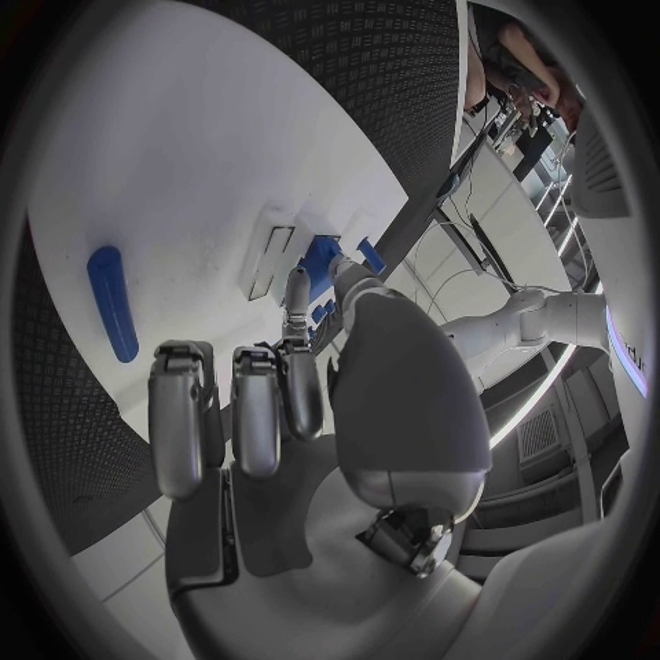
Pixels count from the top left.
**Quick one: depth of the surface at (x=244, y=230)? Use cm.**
approximately 9.5 centimetres

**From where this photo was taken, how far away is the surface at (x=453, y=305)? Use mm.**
approximately 1552 millimetres

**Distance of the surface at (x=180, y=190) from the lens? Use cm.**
approximately 5.2 centimetres

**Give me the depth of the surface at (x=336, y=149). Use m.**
approximately 0.097 metres

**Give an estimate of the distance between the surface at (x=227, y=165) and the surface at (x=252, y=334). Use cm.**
approximately 15.6 centimetres

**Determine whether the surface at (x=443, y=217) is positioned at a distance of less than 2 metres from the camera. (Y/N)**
Y

